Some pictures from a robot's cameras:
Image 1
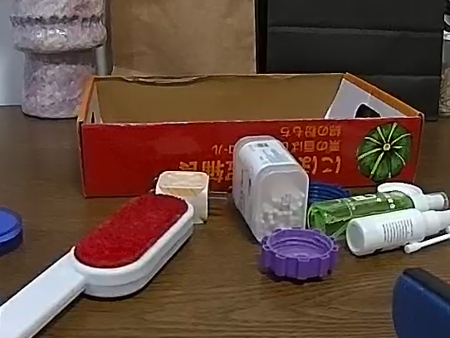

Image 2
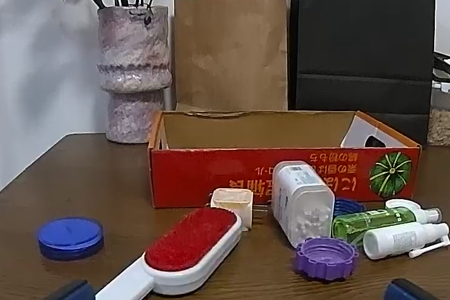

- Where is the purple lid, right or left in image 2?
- right
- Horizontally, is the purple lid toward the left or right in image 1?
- right
